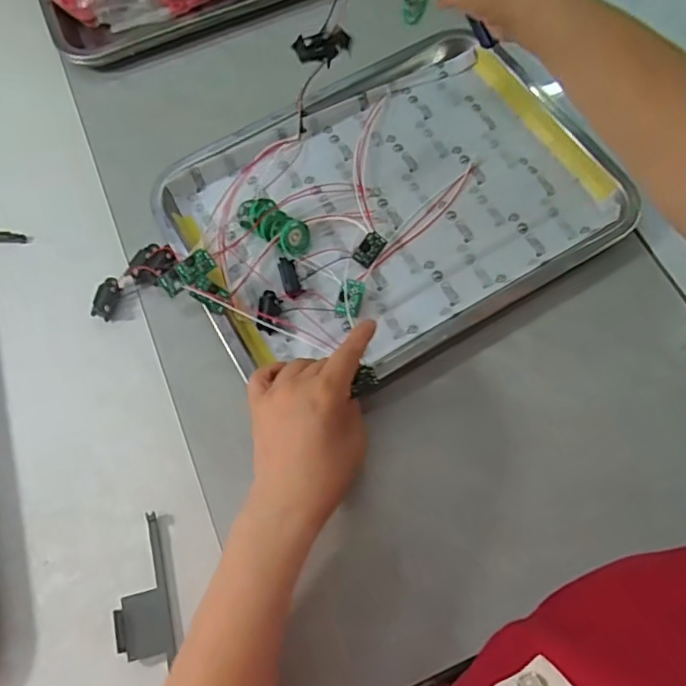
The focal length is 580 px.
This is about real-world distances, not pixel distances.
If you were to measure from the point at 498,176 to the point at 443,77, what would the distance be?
0.127 m

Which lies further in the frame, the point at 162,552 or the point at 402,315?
the point at 402,315

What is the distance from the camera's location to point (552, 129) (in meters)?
0.520

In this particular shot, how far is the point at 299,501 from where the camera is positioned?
33.9 cm

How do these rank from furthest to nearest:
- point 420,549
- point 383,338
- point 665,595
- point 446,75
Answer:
1. point 446,75
2. point 383,338
3. point 420,549
4. point 665,595

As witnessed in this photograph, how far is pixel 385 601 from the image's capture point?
1.293ft

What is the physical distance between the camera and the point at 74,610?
1.299 feet

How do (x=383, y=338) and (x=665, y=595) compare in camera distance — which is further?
(x=383, y=338)

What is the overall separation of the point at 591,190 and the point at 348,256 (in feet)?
0.705

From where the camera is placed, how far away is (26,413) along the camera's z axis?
455 millimetres

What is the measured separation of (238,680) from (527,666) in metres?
0.149

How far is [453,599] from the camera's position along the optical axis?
38.5 centimetres

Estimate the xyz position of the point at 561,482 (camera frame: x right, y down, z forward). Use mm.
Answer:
(154, 98, 409)

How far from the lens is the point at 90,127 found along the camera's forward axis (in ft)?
1.834

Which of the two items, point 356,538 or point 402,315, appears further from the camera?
point 402,315

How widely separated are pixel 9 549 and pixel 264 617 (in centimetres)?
21.6

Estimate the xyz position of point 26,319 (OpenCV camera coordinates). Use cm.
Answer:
(-26.5, -1.9, 48.6)

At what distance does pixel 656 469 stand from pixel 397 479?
18.5 cm

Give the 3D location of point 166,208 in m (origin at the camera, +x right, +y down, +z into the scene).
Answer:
(-0.151, -0.116, 0.498)

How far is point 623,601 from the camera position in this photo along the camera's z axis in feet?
0.890

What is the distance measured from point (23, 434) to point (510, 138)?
477mm

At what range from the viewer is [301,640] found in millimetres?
390

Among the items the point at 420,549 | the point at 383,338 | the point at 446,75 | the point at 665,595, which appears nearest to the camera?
the point at 665,595
